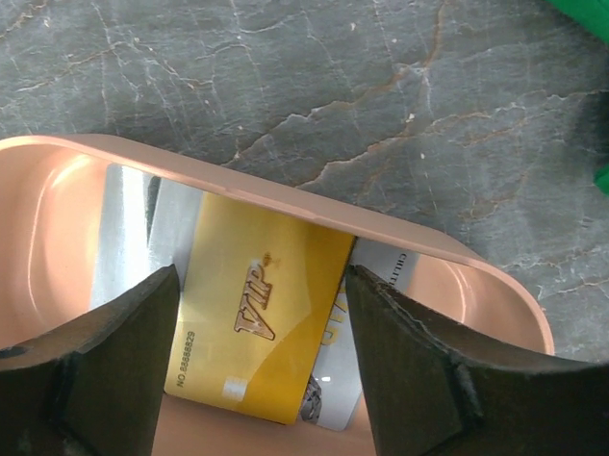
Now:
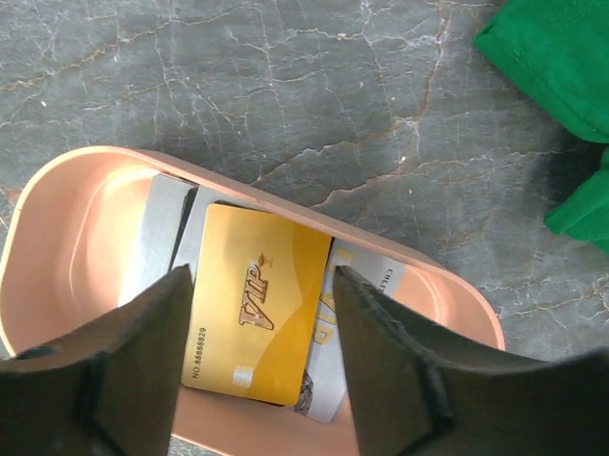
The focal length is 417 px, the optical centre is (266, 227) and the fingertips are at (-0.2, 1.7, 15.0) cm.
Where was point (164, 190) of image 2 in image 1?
[122, 183]
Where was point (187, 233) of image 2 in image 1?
[156, 231]
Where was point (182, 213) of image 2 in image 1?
[148, 207]
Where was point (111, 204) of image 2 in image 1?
[63, 200]
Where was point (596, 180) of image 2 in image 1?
out of view
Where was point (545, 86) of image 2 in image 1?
[596, 1]
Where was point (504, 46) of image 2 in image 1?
out of view
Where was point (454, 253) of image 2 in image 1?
[480, 227]
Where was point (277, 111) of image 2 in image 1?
[251, 70]
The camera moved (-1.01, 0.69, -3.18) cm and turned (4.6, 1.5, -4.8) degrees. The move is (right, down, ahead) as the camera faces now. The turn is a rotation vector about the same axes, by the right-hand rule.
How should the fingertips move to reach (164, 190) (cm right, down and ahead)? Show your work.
Match in image 1: (122, 183)
Lens distortion: small
Without the rotation = (122, 183) rotated by (-4.6, -1.5, 4.8) degrees = (113, 204)
Shift in x = 113 - 164 = -51 px
Pixels from centre = 113 - 266 = -153 px
Depth = (focal length * move right - pixels from centre * move ahead) / shift = (417 * (-1.01) - (-153) * (-3.18)) / (-51) = (-421.17 - 486.54) / (-51) = -907.71 / (-51) = 17.8 cm
Right of the camera = (x - centre x) * depth / focal length = (164 - 266) * 17.8 / 417 = -4.4 cm
Down from the camera = (y - centre y) * depth / focal length = (190 - 227) * 17.8 / 417 = -1.6 cm
From the fingertips = (right, down, depth) - fingertips = (-4.4, -1.6, 17.8) - (-0.2, 1.7, 15.0) = (-4.2, -3.3, 2.8) cm
Between the fingers? no
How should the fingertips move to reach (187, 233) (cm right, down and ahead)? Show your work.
Match in image 1: (156, 231)
Lens distortion: small
Without the rotation = (156, 231) rotated by (-4.6, -1.5, 4.8) degrees = (143, 255)
Shift in x = 143 - 187 = -44 px
Pixels from centre = 143 - 266 = -123 px
Depth = (focal length * move right - pixels from centre * move ahead) / shift = (417 * (-1.01) - (-123) * (-3.18)) / (-44) = (-421.17 - 391.14) / (-44) = -812.31 / (-44) = 18.5 cm
Right of the camera = (x - centre x) * depth / focal length = (187 - 266) * 18.5 / 417 = -3.5 cm
Down from the camera = (y - centre y) * depth / focal length = (233 - 227) * 18.5 / 417 = 0.3 cm
From the fingertips = (right, down, depth) - fingertips = (-3.5, 0.3, 18.5) - (-0.2, 1.7, 15.0) = (-3.3, -1.4, 3.5) cm
Between the fingers? no
